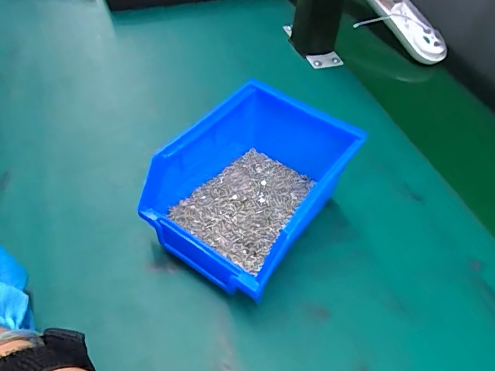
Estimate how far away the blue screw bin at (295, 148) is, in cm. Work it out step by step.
Endpoints: (295, 100), (184, 262)
Real size ≈ 15.1 cm
Size in pixels = √((295 - 184)² + (262 - 100)²) = 196 px
Focal length ≈ 410 px
Depth = focal length · real size / size in pixels = 410 · 15.1 / 196 = 31.6 cm
